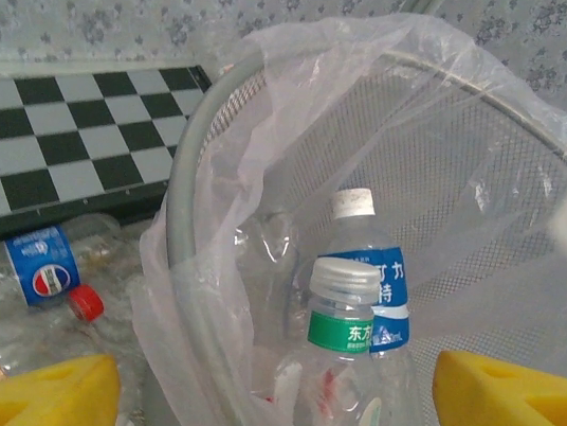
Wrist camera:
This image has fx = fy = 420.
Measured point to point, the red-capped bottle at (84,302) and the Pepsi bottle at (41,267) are 4.2 cm apart.
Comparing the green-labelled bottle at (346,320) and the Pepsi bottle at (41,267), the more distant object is the Pepsi bottle.
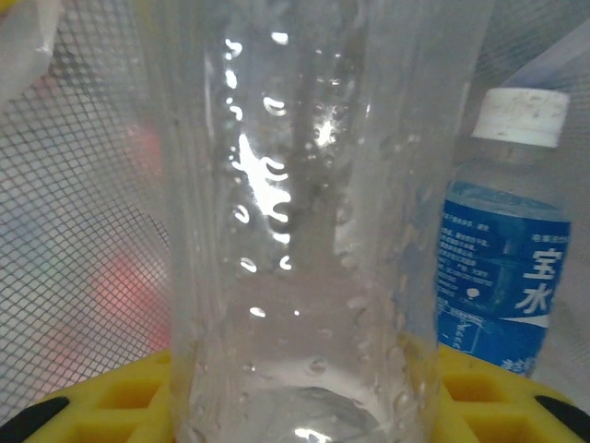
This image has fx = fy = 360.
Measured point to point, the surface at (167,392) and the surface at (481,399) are 6.0 cm apart.
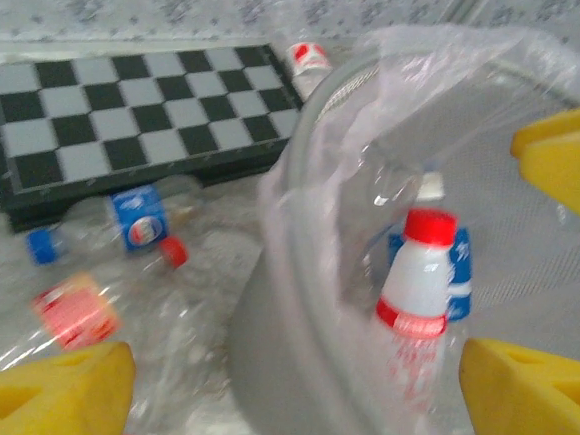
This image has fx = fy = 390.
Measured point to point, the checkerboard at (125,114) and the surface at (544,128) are 38.9 cm apart.
